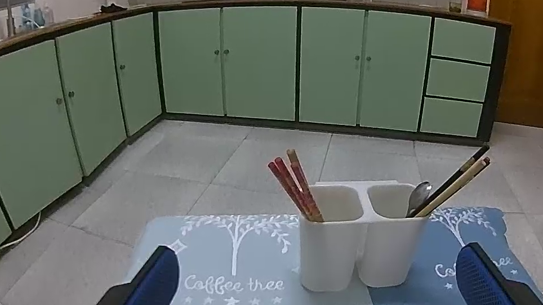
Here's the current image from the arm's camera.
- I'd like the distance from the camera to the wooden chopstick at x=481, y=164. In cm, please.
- It's roughly 31.1 cm from the lens.
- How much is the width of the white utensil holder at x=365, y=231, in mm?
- Around 138 mm, I'd say.
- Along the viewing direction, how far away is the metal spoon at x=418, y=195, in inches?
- About 16.1 in.
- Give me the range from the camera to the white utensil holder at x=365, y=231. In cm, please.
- 37.1 cm or so.
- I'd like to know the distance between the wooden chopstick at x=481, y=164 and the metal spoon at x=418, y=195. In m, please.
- Best guess: 0.112 m.
